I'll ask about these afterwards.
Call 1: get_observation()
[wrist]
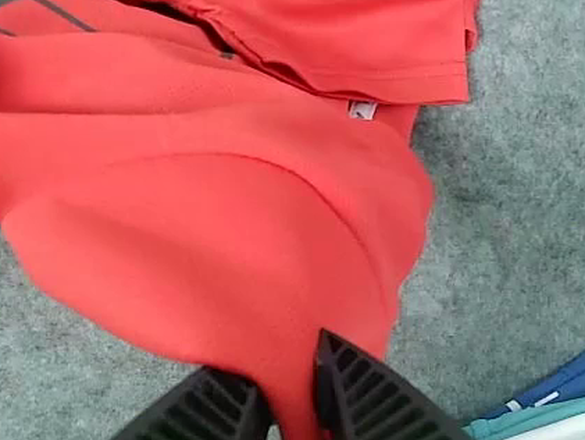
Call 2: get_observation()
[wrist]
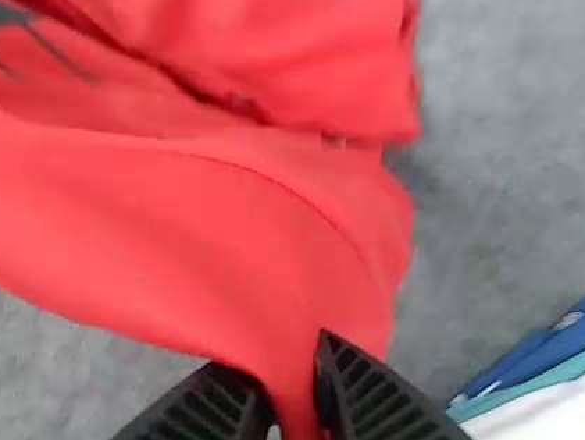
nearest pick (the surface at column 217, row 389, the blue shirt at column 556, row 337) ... The surface at column 217, row 389.
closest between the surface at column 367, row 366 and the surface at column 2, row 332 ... The surface at column 367, row 366.
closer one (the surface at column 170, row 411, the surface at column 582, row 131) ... The surface at column 170, row 411.
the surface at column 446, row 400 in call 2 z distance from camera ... 32 cm.
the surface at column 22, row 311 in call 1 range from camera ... 27 cm.
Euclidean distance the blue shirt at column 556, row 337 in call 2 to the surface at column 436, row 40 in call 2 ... 17 cm.
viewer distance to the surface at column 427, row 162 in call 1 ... 29 cm.
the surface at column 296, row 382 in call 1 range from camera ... 12 cm.
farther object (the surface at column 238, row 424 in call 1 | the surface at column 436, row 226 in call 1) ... The surface at column 436, row 226 in call 1.
